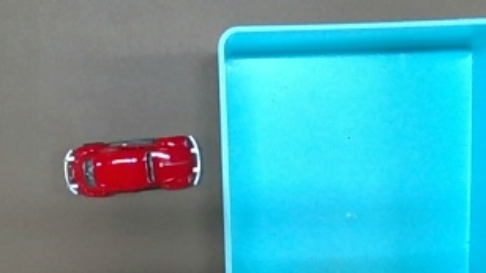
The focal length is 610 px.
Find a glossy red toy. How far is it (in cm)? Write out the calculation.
Location: (101, 169)
Opposite edges: (64, 172), (200, 161)
Apparent span = sqrt((200 - 64)**2 + (172 - 161)**2) = 136 px
Actual span ~ 11.7 cm
Distance = focal length * actual span / apparent span = 610 * 11.7 / 136 = 52.5 cm
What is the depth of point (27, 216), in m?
0.545
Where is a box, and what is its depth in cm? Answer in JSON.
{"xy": [385, 145], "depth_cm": 54.1}
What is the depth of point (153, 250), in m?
0.551
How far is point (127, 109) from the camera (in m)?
0.535
